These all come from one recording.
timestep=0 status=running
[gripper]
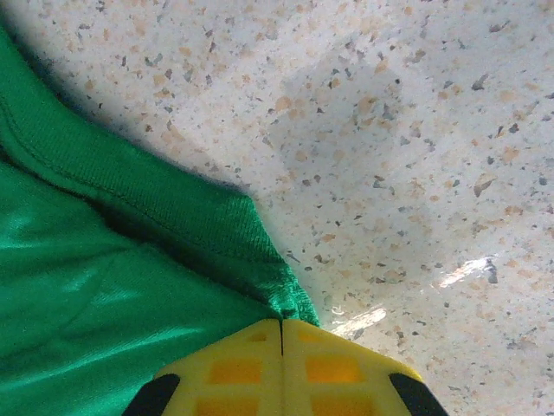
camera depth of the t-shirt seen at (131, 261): 10 centimeters
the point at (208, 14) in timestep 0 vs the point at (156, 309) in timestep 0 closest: The point at (208, 14) in timestep 0
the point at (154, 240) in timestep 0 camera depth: 11 centimeters
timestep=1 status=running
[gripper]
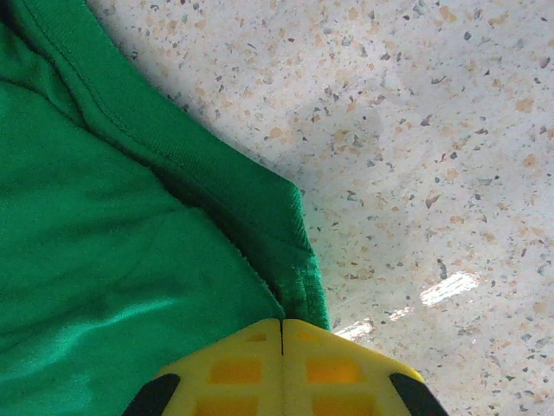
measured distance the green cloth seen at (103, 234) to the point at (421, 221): 11 centimeters
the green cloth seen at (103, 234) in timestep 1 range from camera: 12 centimeters
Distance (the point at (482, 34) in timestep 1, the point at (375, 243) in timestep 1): 7 centimeters
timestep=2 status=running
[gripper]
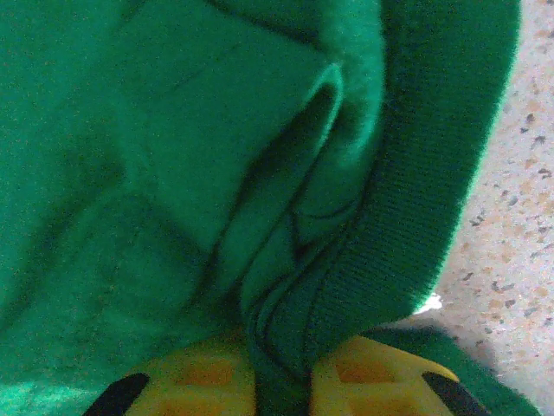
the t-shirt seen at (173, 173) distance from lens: 7 centimeters
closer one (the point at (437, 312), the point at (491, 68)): The point at (491, 68)
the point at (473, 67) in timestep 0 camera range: 8 centimeters
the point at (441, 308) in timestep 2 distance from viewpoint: 9 centimeters
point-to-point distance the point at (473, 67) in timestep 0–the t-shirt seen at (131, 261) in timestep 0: 11 centimeters
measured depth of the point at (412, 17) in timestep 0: 8 centimeters
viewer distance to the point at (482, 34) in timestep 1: 10 centimeters
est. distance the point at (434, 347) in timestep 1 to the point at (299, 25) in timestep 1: 12 centimeters
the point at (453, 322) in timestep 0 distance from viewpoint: 10 centimeters
